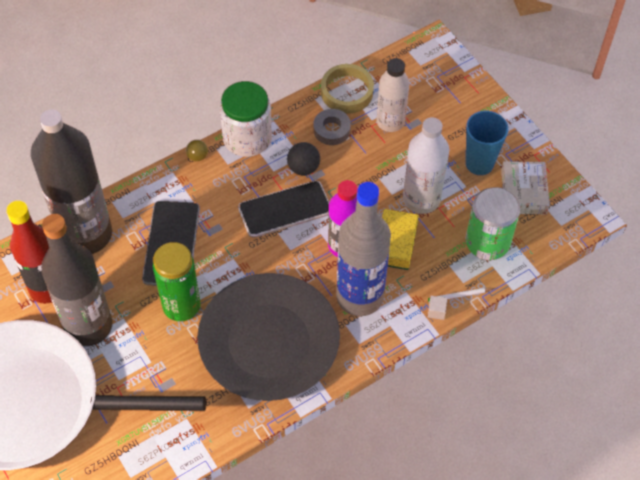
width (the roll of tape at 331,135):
0.06 m
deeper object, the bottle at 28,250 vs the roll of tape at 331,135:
the roll of tape
